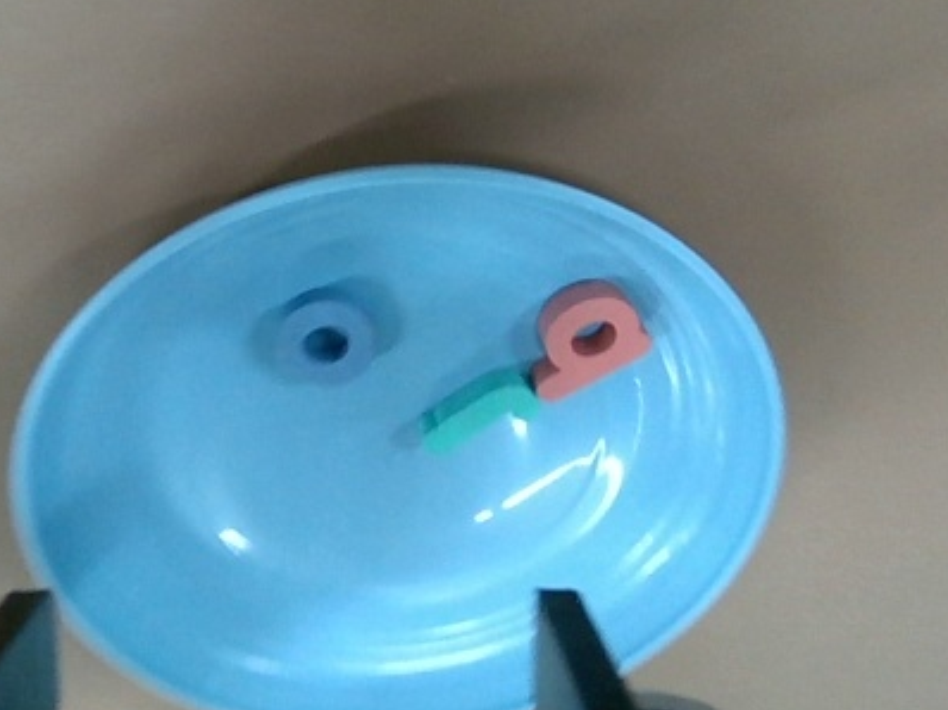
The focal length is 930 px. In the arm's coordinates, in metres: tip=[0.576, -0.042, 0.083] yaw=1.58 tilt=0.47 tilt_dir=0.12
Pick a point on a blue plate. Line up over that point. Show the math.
Blue plate: pixel (239, 520)
Spot straight below the gripper: (294, 353)
Error right in the image ≈ -0.019 m
Error up in the image ≈ -0.060 m
Image right, in the arm's axes = (cos(yaw), sin(yaw)) = (cos(1.58), sin(1.58)) = (-0.009, 1.000)
Image up, in the arm's axes = (-sin(yaw), cos(yaw)) = (-1.000, -0.009)
Move = error right · image right + error up · image up = -0.019 · (-0.009, 1.000) + (-0.060) · (-1.000, -0.009) = (0.060, -0.018) m
Goal = tip + move = (0.576, -0.042) + (0.060, -0.018) = (0.636, -0.060) m
Distance to move = √(0.060² + (-0.018)²) = 0.063 m
Lined up before moving (within 0.02 m)? 0.063 ≥ 0.02, so no
